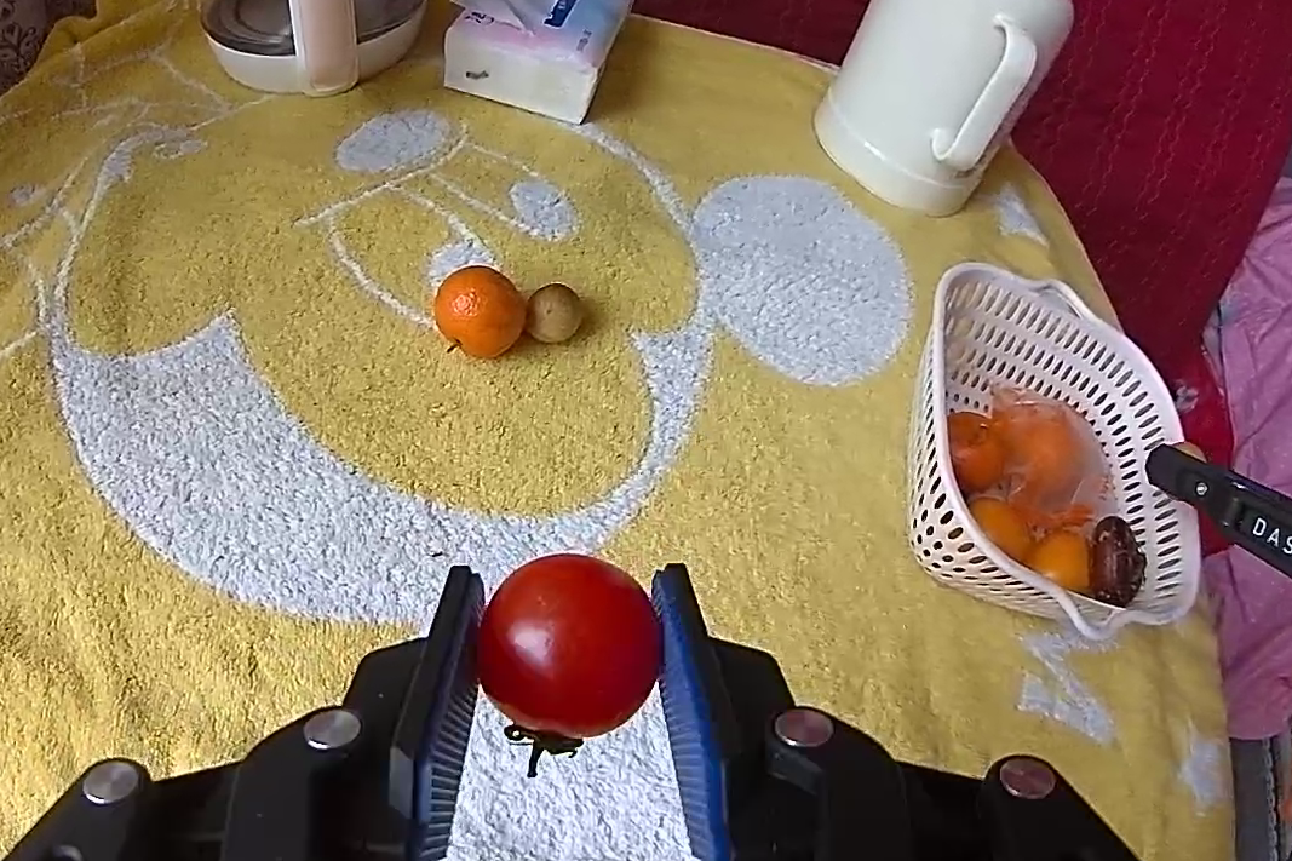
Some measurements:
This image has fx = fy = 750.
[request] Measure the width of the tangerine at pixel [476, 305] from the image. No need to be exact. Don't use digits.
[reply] thirty-nine millimetres
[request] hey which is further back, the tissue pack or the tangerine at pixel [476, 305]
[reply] the tissue pack
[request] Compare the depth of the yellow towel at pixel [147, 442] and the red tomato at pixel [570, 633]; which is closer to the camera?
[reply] the red tomato
